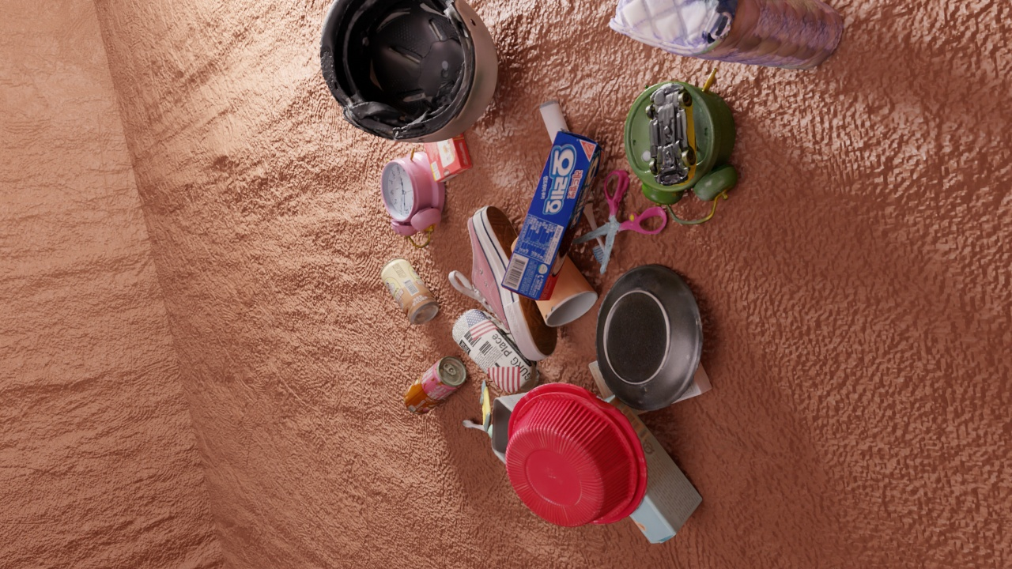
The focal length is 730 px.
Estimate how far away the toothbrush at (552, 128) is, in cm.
93.6
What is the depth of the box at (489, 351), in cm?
110.0
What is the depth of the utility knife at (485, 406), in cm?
109.7
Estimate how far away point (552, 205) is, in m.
0.872
